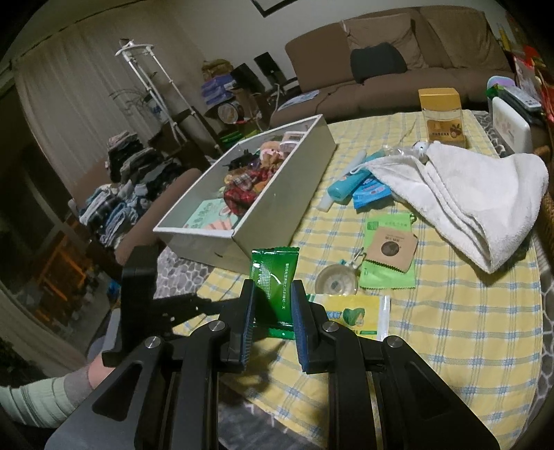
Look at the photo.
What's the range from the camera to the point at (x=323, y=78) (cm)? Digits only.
134.8
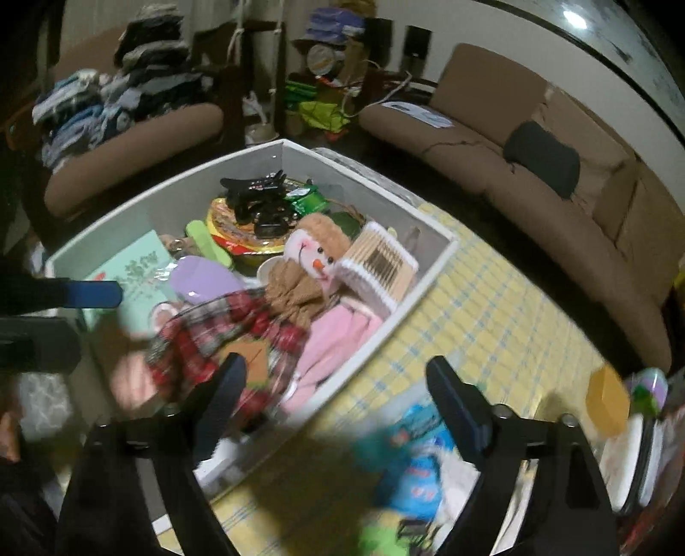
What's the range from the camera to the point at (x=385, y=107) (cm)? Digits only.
93.5
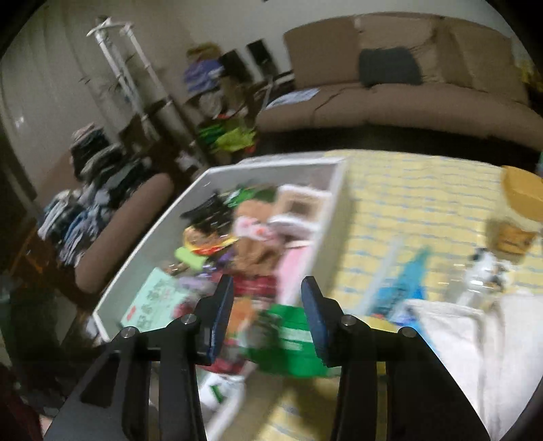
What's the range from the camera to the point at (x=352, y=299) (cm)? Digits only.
23.8
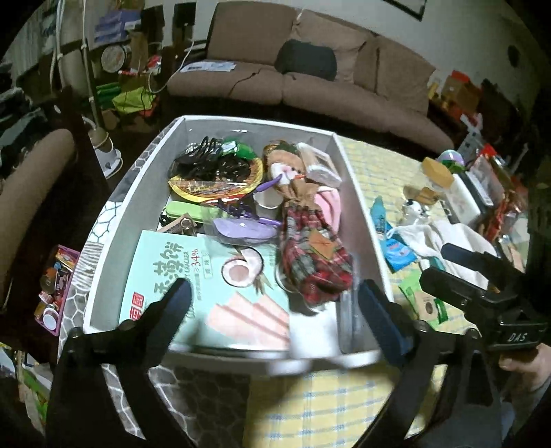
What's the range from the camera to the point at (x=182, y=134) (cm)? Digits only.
35.3
